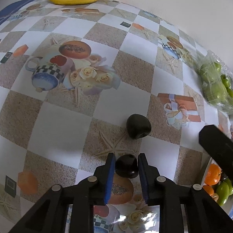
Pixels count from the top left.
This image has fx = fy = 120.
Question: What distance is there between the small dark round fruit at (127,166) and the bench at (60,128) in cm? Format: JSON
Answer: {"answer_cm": 8.6}

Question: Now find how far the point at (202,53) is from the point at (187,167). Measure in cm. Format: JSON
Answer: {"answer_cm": 35.2}

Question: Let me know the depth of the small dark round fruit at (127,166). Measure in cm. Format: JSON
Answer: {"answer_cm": 11.8}

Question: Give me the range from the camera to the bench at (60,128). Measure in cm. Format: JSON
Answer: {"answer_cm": 12.8}

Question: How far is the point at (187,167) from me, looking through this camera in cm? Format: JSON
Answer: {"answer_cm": 15.7}

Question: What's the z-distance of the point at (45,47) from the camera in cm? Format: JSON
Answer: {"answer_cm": 14.7}

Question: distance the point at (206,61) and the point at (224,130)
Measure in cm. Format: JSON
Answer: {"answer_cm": 18.1}

